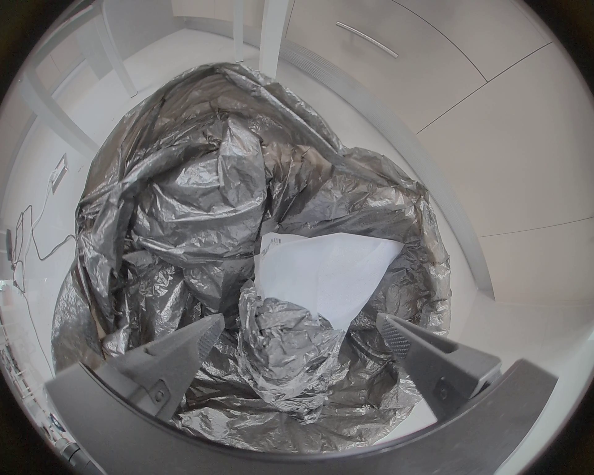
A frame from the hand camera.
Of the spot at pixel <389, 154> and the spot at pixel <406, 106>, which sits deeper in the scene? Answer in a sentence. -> The spot at pixel <389, 154> is deeper.
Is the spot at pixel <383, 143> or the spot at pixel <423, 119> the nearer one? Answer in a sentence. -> The spot at pixel <423, 119> is nearer.
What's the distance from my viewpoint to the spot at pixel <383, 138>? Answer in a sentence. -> It's roughly 41cm from the lens.
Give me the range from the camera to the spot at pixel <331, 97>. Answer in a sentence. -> The camera is 40cm from the spot at pixel <331, 97>.
